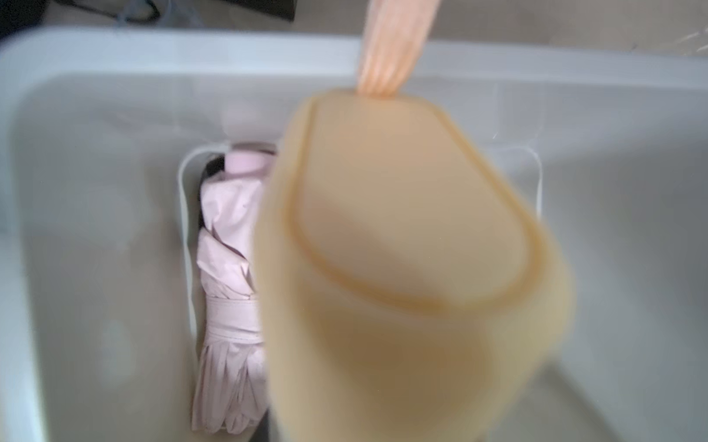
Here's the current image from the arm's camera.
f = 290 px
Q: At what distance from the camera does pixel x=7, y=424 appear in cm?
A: 8.6 centimetres
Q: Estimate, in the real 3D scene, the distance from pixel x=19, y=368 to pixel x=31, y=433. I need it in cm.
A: 2.0 centimetres
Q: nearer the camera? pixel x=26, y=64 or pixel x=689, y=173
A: Pixel x=26, y=64
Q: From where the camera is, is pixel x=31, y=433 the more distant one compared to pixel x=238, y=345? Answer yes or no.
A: No
